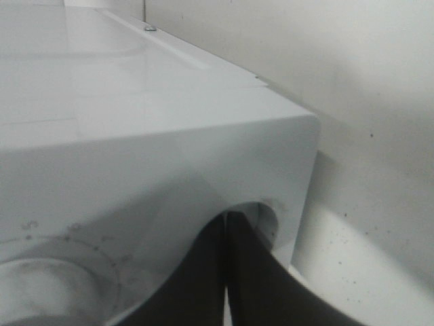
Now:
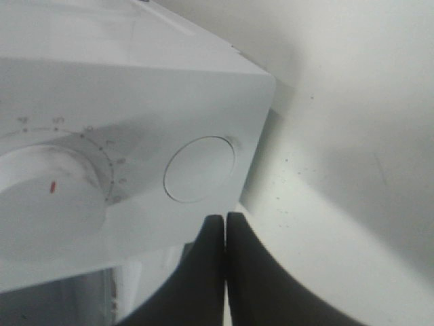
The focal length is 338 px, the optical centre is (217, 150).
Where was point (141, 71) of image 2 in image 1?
[136, 142]
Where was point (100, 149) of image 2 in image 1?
[95, 249]
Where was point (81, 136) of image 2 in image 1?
[66, 238]
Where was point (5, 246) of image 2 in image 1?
out of view
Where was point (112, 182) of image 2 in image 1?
[118, 285]
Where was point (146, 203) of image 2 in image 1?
hidden
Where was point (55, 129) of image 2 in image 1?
[28, 237]
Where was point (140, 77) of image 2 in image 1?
[135, 149]
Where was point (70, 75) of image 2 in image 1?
[36, 166]
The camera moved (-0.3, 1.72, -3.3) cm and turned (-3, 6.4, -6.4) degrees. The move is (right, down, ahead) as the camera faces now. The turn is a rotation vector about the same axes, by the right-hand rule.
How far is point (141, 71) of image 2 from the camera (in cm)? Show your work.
Match in image 1: (136, 142)
Lens distortion: small
With the camera's turn undone = (136, 142) rotated by (3, -6.4, 6.4) degrees = (97, 112)
Shift in x = 97 - 141 = -44 px
Pixels from centre = 97 - 217 = -120 px
Depth = (focal length * move right - pixels from centre * move ahead) / shift = (338 * (-0.3) - (-120) * (-3.3)) / (-44) = (-101.4 - 396) / (-44) = -497.4 / (-44) = 11.3 cm
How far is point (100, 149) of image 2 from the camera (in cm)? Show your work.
Match in image 1: (95, 249)
Lens distortion: small
With the camera's turn undone = (95, 249) rotated by (3, -6.4, 6.4) degrees = (42, 218)
Shift in y = 218 - 149 = 69 px
Pixels from centre = 218 - 150 = 68 px
Depth = (focal length * move down - pixels from centre * move ahead) / shift = (338 * 1.72 - 68 * (-3.3)) / 69 = (581.36 - (-224.4)) / 69 = 805.76 / 69 = 11.7 cm
